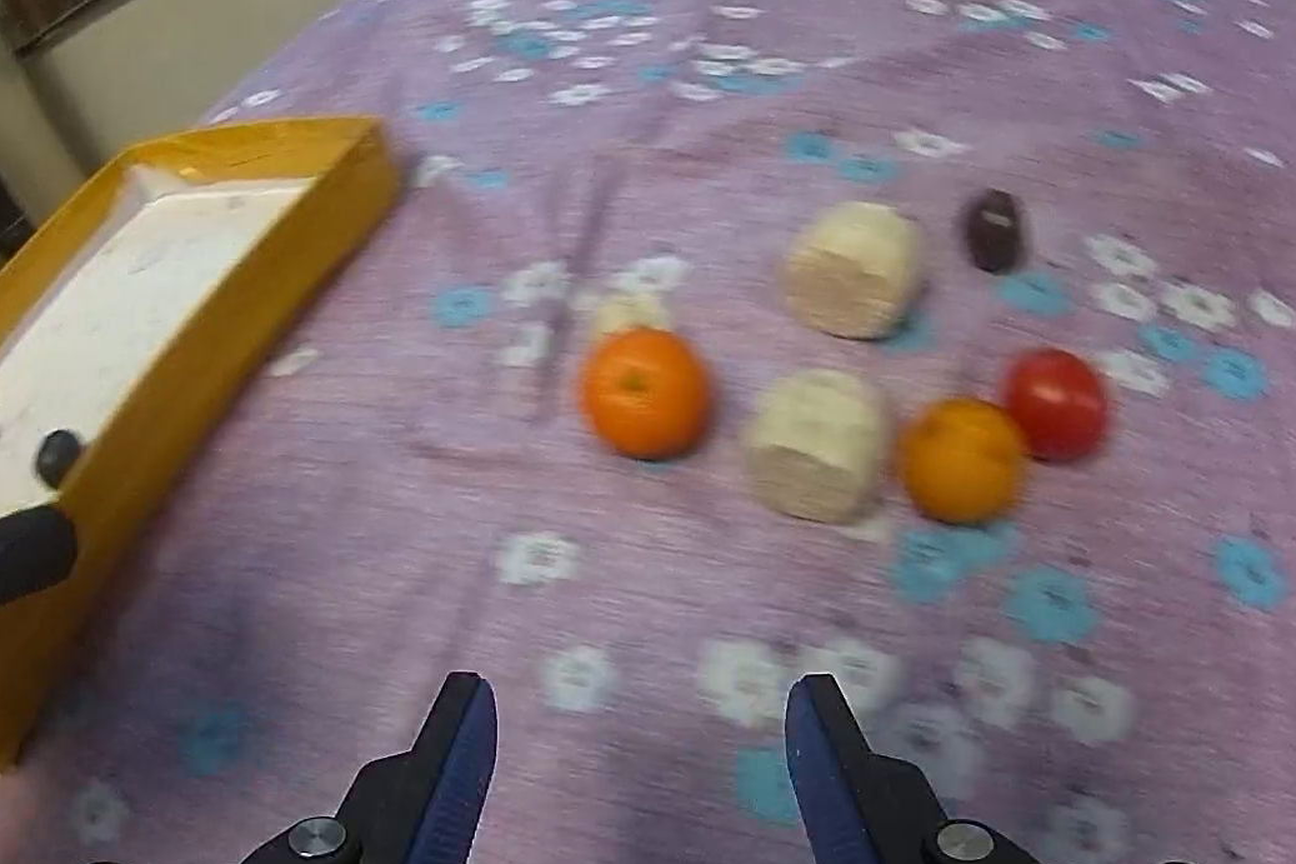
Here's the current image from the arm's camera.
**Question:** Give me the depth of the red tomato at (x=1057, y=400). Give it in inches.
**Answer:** 6.8

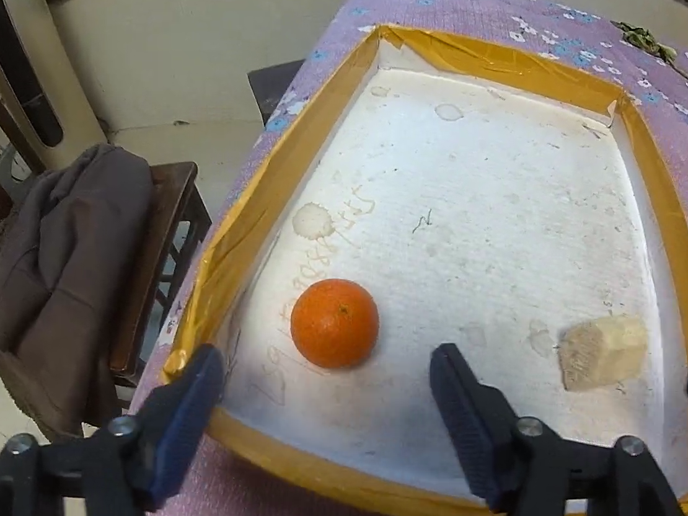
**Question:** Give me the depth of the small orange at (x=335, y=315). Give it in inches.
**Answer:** 5.3

